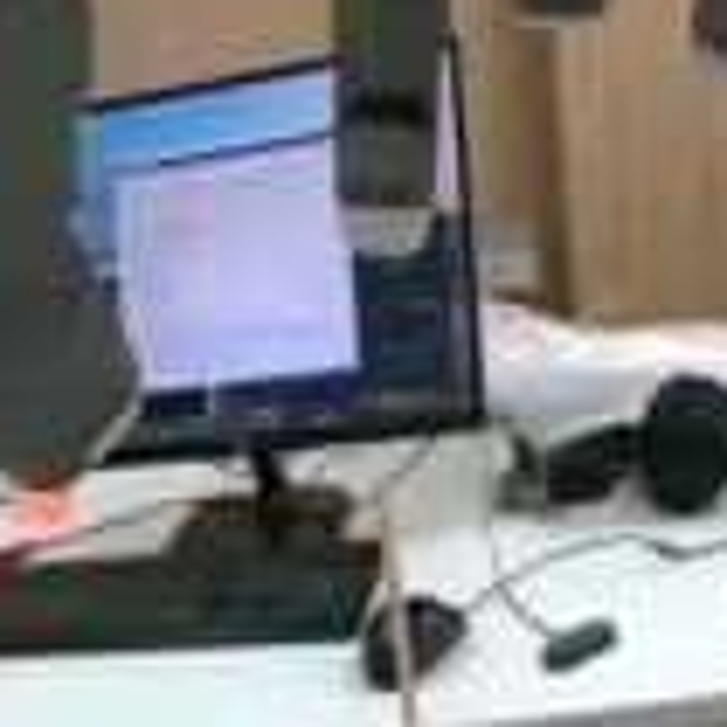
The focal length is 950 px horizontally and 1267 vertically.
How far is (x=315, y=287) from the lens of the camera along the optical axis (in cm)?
103.6

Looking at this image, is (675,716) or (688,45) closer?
(675,716)

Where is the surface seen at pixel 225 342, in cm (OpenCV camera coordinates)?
(-15.5, -1.8, 105.5)

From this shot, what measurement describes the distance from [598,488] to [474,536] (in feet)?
0.447

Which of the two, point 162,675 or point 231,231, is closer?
point 162,675

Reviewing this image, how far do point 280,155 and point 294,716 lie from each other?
485 mm

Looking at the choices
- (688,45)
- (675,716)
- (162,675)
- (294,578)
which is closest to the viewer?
(675,716)

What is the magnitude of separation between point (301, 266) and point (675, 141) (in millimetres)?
1696

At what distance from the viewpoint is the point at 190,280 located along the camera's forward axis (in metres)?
1.061

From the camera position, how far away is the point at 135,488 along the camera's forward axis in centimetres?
128.8

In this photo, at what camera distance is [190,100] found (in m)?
1.058

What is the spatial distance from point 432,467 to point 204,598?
38.2 cm

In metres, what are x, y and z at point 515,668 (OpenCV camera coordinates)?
(0.119, 0.180, 0.758)

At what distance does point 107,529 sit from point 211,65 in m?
1.717

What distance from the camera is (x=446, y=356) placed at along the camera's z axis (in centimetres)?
101.3

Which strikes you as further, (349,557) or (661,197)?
(661,197)

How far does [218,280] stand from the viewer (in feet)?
3.462

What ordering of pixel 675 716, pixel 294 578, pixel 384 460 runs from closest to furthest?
1. pixel 675 716
2. pixel 294 578
3. pixel 384 460

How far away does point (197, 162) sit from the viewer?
1057 millimetres

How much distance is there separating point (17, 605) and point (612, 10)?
1.966 meters

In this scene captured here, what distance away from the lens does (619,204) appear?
2466 mm

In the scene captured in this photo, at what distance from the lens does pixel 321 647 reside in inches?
32.68

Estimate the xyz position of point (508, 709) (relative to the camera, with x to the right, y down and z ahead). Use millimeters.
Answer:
(106, 191, 709)
